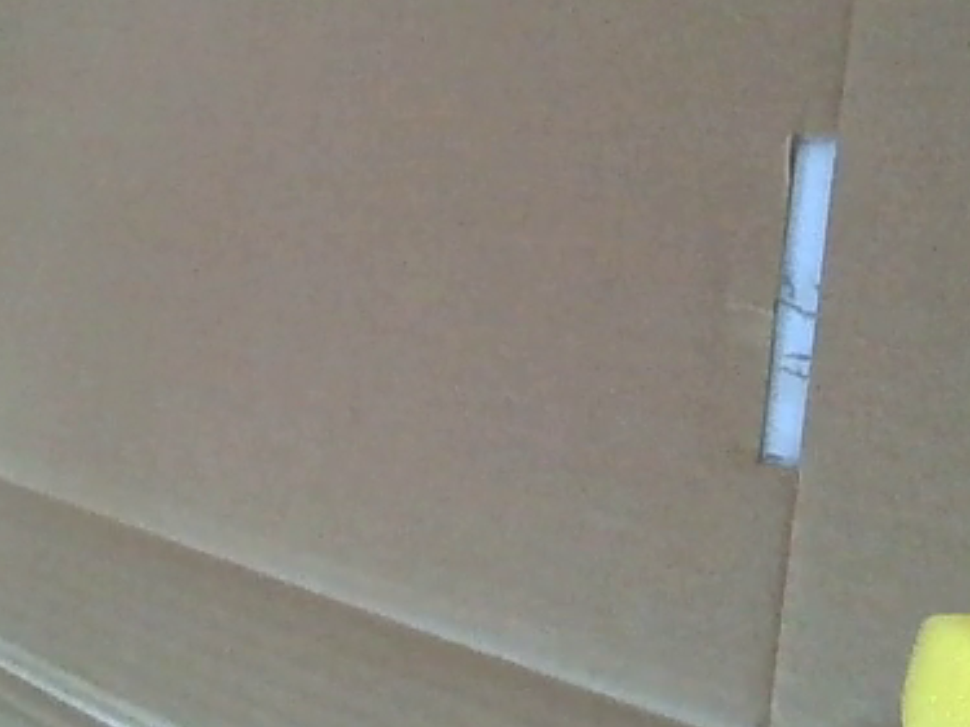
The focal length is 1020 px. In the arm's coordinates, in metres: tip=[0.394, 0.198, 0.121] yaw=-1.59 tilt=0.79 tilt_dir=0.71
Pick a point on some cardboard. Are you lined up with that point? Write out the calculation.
Cardboard: pixel (280, 236)
Going straight down, the gripper lands at: (753, 538)
Gap right in the picture: about -0.109 m
Gap up in the picture: about 0.064 m
Picture right, in the arm's axes = (cos(yaw), sin(yaw)) = (cos(-1.59), sin(-1.59)) = (-0.019, -1.000)
Picture up, in the arm's axes = (-sin(yaw), cos(yaw)) = (1.000, -0.019)
Move = gap right * picture right + gap up * picture up = -0.109 * (-0.019, -1.000) + 0.064 * (1.000, -0.019) = (0.066, 0.108) m
Target = tip + move = (0.394, 0.198) + (0.066, 0.108) = (0.460, 0.306) m
Distance to move = sqrt(0.066^2 + 0.108^2) = 0.127 m
Lined up (within 0.02 m)? 0.127 >= 0.02, so no
